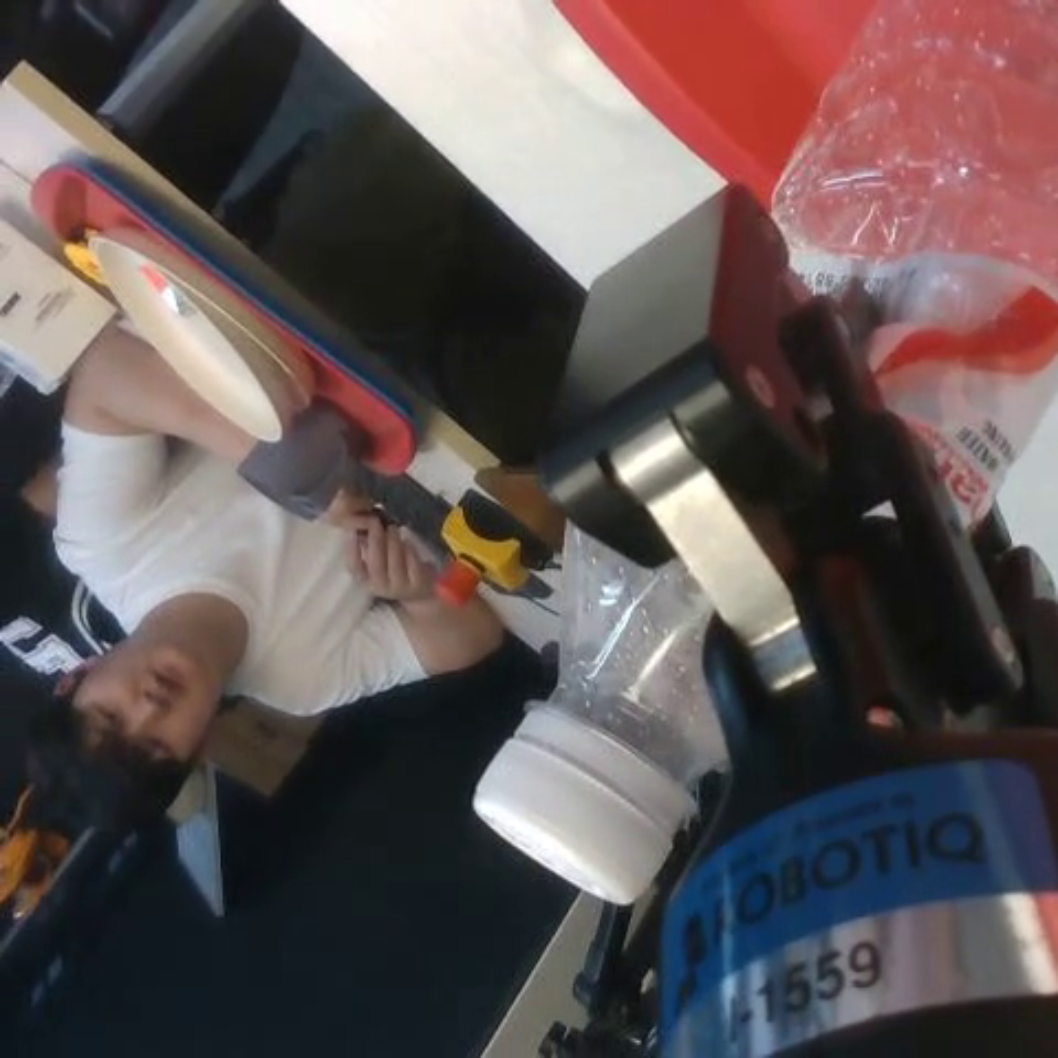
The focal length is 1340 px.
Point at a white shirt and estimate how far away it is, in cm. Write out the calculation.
Location: (164, 523)
Edge pixels: (59, 475), (403, 682)
Size in pixels = √((403 - 59)² + (682 - 475)²) = 401 px
Physical size ≈ 53.3 cm
Depth = focal length · physical size / size in pixels = 1340 · 53.3 / 401 = 178.1 cm
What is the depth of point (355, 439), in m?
1.336
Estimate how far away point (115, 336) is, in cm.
152.0
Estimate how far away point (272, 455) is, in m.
1.285
